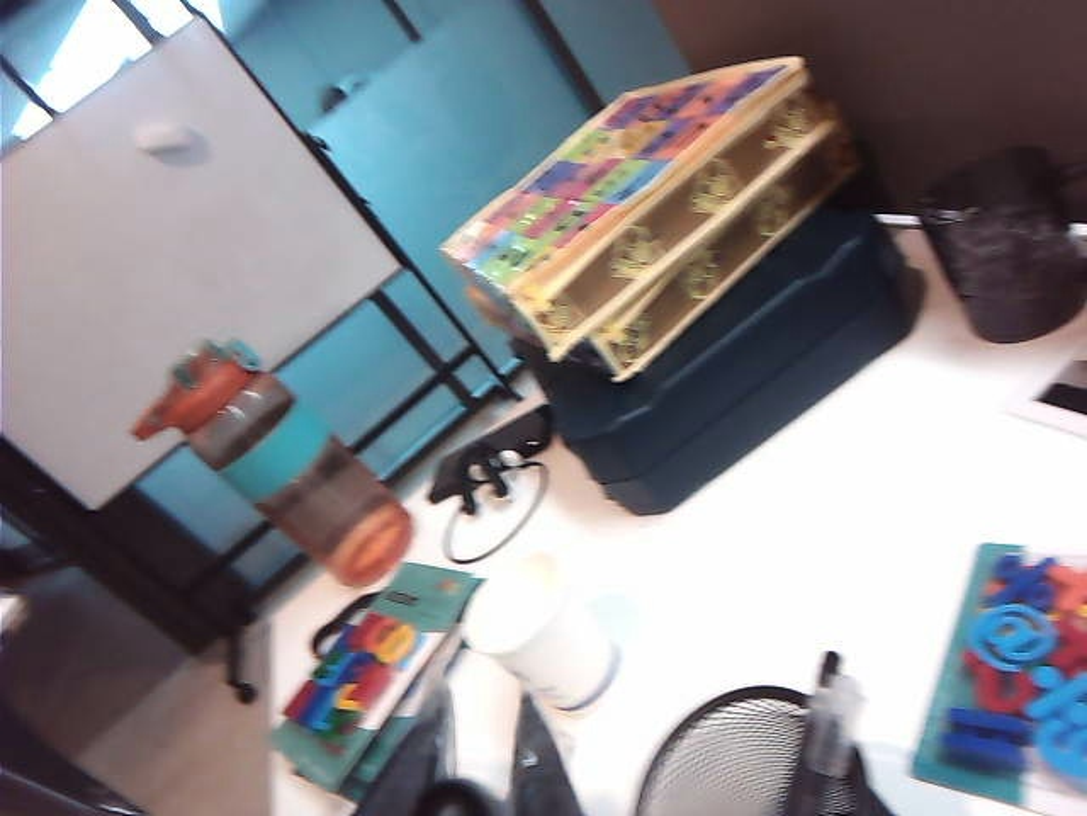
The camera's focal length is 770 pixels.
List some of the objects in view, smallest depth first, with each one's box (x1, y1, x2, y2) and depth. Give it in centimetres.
- black mesh pen holder: [637, 687, 892, 816], 31.0 cm
- colorful plastic letter pack: [915, 544, 1087, 814], 32.0 cm
- white paper cup: [464, 554, 618, 711], 44.6 cm
- black mesh pen holder: [921, 146, 1087, 343], 45.7 cm
- dark blue toolbox: [515, 207, 921, 515], 53.9 cm
- colorful wooden drawer box: [442, 58, 854, 379], 54.6 cm
- colorful plastic letter pack: [273, 563, 479, 799], 56.9 cm
- clear water bottle: [132, 340, 413, 586], 69.7 cm
- whiteboard: [0, 19, 397, 508], 221.8 cm

